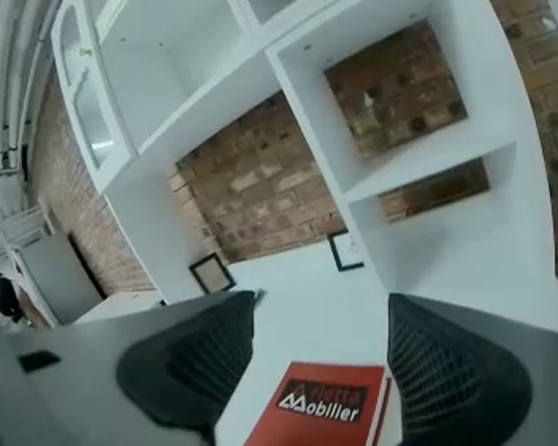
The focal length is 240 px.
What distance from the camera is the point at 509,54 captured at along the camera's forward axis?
0.161 m

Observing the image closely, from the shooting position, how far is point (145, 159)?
0.598m

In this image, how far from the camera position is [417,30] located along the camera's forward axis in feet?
1.264

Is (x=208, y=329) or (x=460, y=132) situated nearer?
(x=208, y=329)

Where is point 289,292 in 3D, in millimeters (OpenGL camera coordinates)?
(27, -204, -705)

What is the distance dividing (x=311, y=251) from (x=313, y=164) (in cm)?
25.9

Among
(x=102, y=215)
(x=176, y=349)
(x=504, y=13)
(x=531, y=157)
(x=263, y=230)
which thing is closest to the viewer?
(x=176, y=349)

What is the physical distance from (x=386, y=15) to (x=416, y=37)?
0.710ft

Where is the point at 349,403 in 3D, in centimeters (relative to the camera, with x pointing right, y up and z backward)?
(8.3, -24.6, -28.3)

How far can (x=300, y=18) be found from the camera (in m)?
0.253

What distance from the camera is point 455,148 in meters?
0.267

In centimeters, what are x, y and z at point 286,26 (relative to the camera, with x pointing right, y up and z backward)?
(0.0, 26.8, -26.6)

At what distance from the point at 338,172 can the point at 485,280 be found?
0.331m

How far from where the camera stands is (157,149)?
0.576 metres

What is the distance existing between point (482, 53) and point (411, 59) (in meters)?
0.285

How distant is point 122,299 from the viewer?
172.8cm

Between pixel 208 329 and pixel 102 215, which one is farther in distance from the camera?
pixel 102 215

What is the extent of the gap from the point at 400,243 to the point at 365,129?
31.0cm

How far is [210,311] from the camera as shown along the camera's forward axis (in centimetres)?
8.0

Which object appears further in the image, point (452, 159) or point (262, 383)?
point (262, 383)

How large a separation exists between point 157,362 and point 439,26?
0.538m

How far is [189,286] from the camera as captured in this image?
88.6cm

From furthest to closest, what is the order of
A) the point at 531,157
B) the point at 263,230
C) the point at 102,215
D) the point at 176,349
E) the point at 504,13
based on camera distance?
the point at 102,215 > the point at 263,230 > the point at 504,13 > the point at 531,157 > the point at 176,349
